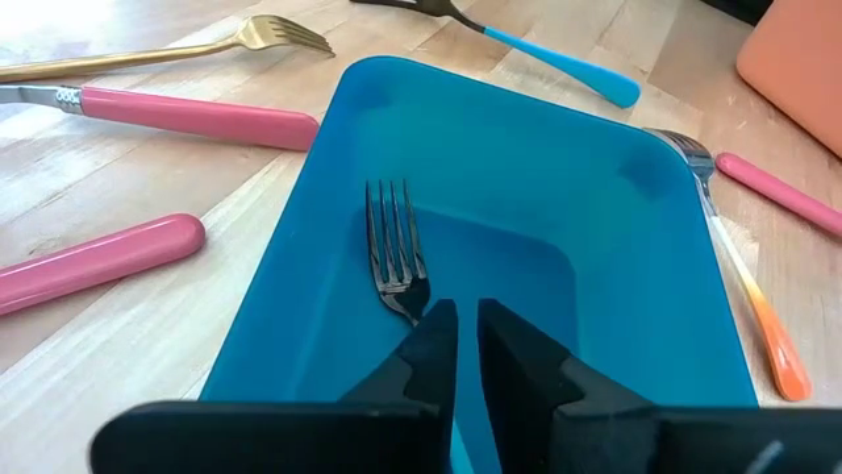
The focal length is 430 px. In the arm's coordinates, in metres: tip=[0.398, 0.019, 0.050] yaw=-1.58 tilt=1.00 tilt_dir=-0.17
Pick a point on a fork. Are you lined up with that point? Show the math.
Fork: pixel (401, 278)
Going straight down, the gripper lands at: (414, 385)
Gap right in the image: about -0.007 m
Gap up in the image: about 0.042 m
Image right, in the arm's axes = (cos(yaw), sin(yaw)) = (cos(-1.58), sin(-1.58)) = (-0.009, -1.000)
Image up, in the arm's axes = (-sin(yaw), cos(yaw)) = (1.000, -0.009)
Move = gap right * image right + gap up * image up = -0.007 * (-0.009, -1.000) + 0.042 * (1.000, -0.009) = (0.042, 0.007) m
Target = tip + move = (0.398, 0.019) + (0.042, 0.007) = (0.440, 0.026) m
Length of the move = sqrt(0.042^2 + 0.007^2) = 0.043 m
Lined up (within 0.02 m)? 0.043 >= 0.02, so no
